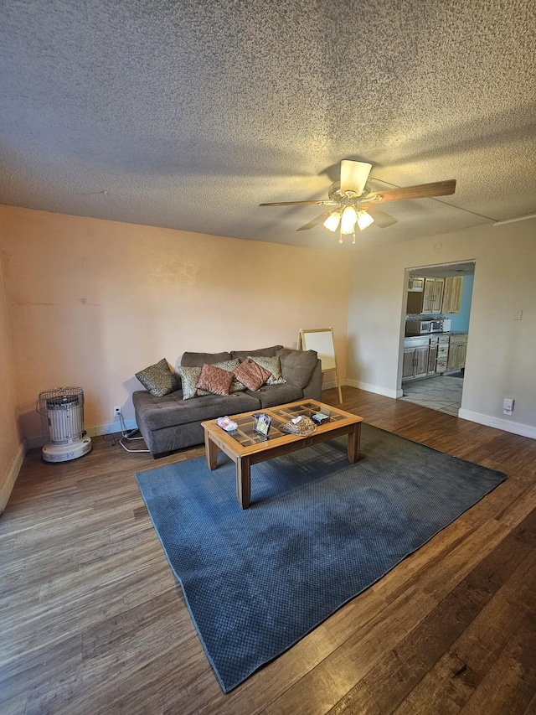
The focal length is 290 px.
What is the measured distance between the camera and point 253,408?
3377 millimetres

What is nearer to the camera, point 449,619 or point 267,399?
point 449,619

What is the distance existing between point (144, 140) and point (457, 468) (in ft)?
11.6

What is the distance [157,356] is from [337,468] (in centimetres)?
254

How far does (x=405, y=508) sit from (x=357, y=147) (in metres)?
2.53

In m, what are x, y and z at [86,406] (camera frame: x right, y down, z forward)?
(-2.10, 0.57, 3.34)

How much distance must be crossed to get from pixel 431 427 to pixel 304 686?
3132 millimetres

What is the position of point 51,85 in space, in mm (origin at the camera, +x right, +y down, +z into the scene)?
(-1018, -1275, 1354)

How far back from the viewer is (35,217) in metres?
2.92

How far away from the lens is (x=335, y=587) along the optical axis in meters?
1.52

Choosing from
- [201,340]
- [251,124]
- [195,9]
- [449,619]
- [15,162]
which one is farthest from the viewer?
[201,340]

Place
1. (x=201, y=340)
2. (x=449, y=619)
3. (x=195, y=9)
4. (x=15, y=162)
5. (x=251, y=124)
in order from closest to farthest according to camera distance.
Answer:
(x=195, y=9), (x=449, y=619), (x=251, y=124), (x=15, y=162), (x=201, y=340)

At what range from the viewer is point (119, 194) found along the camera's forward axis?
258 cm

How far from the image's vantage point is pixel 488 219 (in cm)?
337

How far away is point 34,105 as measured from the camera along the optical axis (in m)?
1.48

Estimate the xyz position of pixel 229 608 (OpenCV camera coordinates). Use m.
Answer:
(-0.19, 1.23, 1.42)

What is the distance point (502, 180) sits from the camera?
2.34 m

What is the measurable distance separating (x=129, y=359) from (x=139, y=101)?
8.82 ft

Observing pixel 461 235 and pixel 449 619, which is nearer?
pixel 449 619

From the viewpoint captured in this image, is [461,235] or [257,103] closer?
[257,103]

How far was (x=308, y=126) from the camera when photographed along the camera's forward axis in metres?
1.66

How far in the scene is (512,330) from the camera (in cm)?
338

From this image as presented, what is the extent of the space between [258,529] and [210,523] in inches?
13.2
